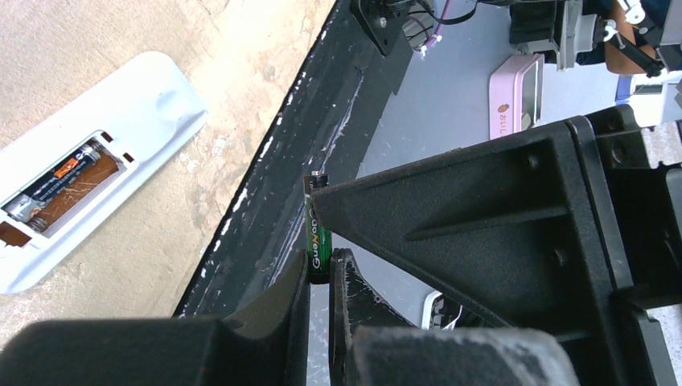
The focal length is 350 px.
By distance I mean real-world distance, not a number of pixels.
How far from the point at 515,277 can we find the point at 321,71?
24.7cm

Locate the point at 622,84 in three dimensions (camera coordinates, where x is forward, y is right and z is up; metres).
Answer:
(2.735, 2.208, 0.890)

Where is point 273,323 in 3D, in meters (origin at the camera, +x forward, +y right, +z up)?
(0.072, -0.015, -0.027)

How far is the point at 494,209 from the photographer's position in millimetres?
107

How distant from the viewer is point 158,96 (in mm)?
181

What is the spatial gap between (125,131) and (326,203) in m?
0.12

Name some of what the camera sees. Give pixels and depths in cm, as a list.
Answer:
- remote control [121,133]: 17.0 cm
- battery [318,235]: 12.8 cm
- counter [144,32]: 19.0 cm
- black rail [265,201]: 27.3 cm

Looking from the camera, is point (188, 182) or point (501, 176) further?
point (188, 182)

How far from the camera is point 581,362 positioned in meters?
0.10

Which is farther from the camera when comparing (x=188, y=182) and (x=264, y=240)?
(x=264, y=240)

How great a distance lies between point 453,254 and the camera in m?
0.11

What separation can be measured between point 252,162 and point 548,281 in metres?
0.21

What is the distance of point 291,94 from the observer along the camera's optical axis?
0.921 ft

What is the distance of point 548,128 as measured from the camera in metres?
0.09

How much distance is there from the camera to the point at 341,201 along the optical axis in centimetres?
12.4

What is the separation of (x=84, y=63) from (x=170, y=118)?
45mm

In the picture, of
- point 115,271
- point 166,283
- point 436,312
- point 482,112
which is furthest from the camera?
point 482,112

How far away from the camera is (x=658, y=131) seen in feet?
0.24
